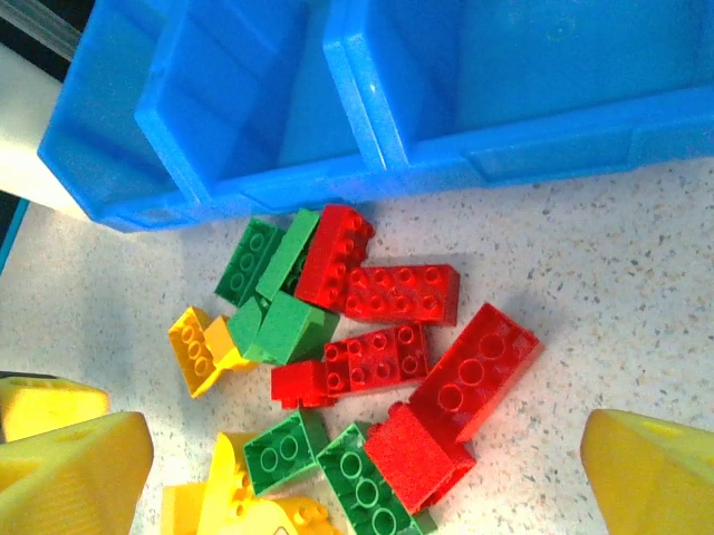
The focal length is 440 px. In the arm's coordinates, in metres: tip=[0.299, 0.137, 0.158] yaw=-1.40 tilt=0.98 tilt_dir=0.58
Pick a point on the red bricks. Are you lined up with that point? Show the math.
Red bricks: pixel (391, 295)
Where the gripper would land if lowered straight down: (519, 447)
Gap right in the image: about -0.055 m
Gap up in the image: about 0.081 m
Image right, in the arm's axes = (cos(yaw), sin(yaw)) = (cos(-1.40), sin(-1.40)) = (0.170, -0.985)
Image up, in the arm's axes = (-sin(yaw), cos(yaw)) = (0.985, 0.170)
Move = gap right * image right + gap up * image up = -0.055 * (0.170, -0.985) + 0.081 * (0.985, 0.170) = (0.070, 0.068) m
Goal = tip + move = (0.299, 0.137) + (0.070, 0.068) = (0.369, 0.205) m
Distance to move = sqrt(0.070^2 + 0.068^2) = 0.098 m
Lined up (within 0.02 m)? 0.098 >= 0.02, so no
